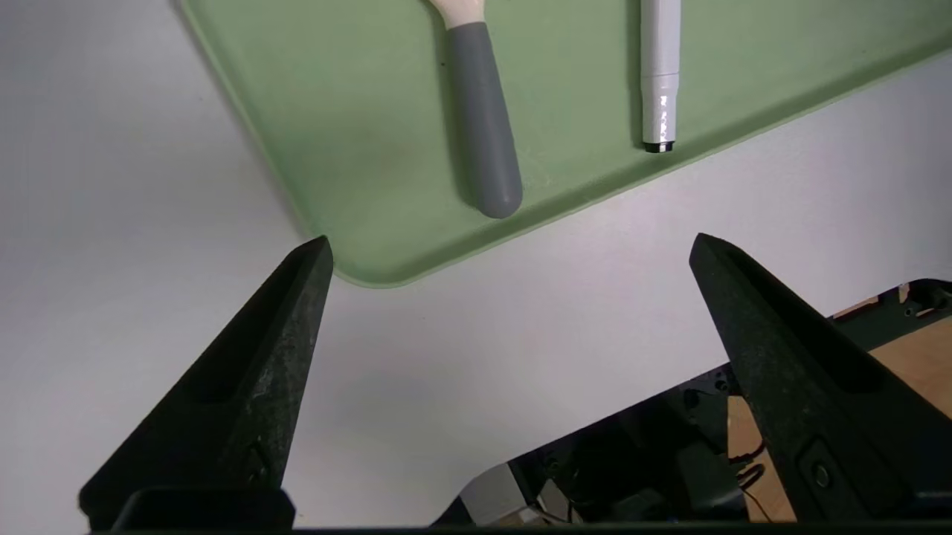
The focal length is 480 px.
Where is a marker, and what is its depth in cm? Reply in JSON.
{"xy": [666, 41], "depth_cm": 21.5}
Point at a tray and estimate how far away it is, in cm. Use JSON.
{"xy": [329, 65], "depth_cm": 20.8}
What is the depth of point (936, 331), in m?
0.46
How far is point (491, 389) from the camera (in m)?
0.28
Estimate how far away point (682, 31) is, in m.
0.23
